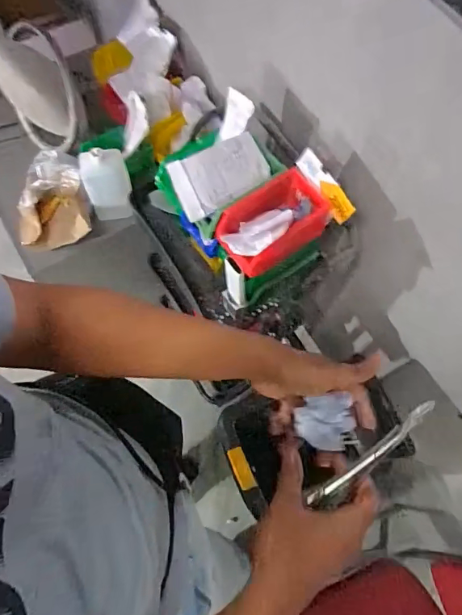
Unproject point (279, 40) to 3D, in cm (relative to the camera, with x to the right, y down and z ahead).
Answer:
(10.0, -54.9, 93.9)

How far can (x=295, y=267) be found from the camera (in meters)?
0.912

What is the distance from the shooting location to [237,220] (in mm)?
784

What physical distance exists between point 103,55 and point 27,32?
220mm

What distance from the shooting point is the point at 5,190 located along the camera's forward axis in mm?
1196

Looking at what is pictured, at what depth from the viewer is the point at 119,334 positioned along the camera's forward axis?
502 mm

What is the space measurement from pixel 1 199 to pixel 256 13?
0.782m

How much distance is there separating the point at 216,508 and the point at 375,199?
1047 mm

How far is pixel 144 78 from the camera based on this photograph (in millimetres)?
1101

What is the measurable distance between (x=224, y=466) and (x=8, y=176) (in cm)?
103.7

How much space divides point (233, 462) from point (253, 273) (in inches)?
18.20

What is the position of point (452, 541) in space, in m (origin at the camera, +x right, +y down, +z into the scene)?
(0.541, 0.570, 1.129)

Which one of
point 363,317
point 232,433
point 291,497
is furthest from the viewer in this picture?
point 232,433

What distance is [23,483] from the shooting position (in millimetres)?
322

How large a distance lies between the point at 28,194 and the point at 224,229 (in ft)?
1.715

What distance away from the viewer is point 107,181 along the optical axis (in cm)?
96.5

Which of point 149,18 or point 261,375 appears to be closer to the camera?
point 261,375

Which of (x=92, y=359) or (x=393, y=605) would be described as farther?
(x=393, y=605)

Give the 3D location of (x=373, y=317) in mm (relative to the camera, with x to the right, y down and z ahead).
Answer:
(316, 22, 1022)

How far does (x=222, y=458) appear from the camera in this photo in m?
1.436

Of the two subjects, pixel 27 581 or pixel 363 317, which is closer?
pixel 27 581

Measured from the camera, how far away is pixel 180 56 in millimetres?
1092

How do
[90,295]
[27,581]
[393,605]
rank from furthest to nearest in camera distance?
[393,605], [90,295], [27,581]
